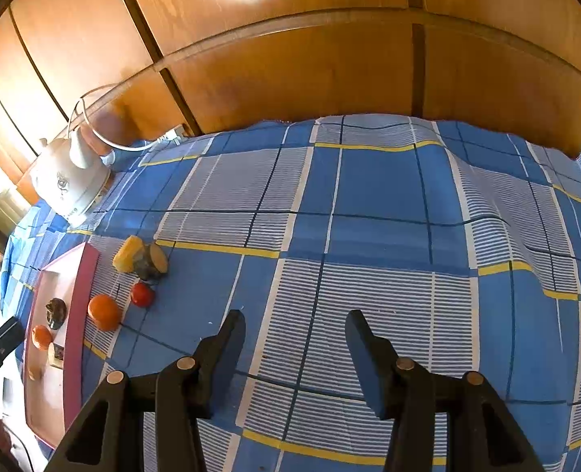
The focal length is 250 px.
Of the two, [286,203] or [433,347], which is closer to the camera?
[433,347]

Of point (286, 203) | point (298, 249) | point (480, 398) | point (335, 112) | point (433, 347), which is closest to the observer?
point (480, 398)

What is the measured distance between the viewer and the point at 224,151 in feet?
1.14

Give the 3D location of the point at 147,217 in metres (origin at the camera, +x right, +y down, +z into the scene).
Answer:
(-0.200, -0.029, 0.309)

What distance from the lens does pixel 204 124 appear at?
0.41m

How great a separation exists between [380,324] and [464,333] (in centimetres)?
7.1

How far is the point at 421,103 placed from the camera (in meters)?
0.29

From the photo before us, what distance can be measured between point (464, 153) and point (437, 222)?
0.13m

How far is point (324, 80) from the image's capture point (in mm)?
306

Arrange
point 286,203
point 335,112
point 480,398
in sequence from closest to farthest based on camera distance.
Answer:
point 480,398
point 286,203
point 335,112

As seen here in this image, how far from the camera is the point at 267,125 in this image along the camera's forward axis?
363 millimetres

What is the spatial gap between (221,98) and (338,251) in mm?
325

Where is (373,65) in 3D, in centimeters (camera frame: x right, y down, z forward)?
(11.1, -23.5, 26.9)

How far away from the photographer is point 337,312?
0.606 feet

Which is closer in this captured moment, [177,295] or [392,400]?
[392,400]

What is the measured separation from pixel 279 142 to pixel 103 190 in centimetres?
37.3

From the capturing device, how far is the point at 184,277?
0.24 meters

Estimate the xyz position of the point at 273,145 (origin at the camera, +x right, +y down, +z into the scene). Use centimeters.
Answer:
(-2.3, -12.2, 32.1)

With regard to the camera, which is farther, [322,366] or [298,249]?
[298,249]

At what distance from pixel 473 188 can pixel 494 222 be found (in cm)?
4.6

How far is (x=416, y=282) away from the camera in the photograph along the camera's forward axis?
181 mm

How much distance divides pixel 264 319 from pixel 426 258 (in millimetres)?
147

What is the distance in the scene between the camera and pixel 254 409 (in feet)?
0.50
